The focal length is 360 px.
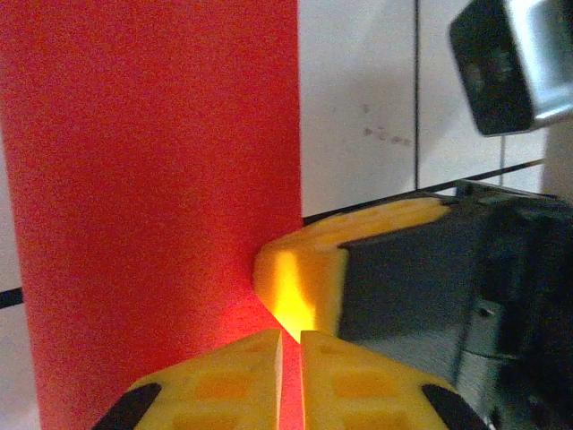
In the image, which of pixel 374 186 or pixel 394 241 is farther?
pixel 374 186

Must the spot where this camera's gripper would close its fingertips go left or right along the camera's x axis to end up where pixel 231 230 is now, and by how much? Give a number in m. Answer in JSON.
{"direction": "left", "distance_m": 0.019}

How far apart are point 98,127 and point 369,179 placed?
10.7 centimetres

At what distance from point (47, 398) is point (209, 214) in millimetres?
63

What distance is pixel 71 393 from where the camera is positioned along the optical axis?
0.304ft

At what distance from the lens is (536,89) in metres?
0.094

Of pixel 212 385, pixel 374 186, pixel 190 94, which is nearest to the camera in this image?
pixel 212 385

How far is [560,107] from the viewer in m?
0.092

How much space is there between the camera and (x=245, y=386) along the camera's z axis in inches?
2.66

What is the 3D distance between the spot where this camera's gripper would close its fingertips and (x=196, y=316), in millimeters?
35

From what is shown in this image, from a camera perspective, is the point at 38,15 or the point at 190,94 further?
the point at 190,94

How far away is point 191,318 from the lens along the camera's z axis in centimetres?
11.1

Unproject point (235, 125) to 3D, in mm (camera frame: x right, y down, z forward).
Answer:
(-15, -29, 112)

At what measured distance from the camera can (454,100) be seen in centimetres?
18.9

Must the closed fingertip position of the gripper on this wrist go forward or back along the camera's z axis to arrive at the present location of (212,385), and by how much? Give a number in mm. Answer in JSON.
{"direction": "back", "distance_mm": 22}

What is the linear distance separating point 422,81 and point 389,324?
127 millimetres

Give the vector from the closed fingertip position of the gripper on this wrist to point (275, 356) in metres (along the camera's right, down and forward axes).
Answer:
(-0.003, -0.005, -0.019)

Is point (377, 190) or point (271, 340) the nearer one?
point (271, 340)

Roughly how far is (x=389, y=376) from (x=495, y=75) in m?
0.096

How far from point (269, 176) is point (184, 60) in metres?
0.044

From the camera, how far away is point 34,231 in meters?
0.083

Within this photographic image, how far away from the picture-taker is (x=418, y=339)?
9.1 centimetres

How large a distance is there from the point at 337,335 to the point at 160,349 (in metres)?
0.053

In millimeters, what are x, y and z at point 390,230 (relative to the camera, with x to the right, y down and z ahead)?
(28, 4, 95)

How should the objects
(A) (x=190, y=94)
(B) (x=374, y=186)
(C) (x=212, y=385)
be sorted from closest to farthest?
(C) (x=212, y=385), (A) (x=190, y=94), (B) (x=374, y=186)

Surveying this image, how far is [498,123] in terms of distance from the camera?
0.375 ft

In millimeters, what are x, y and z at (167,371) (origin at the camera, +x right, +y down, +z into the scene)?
(-23, 30, 69)
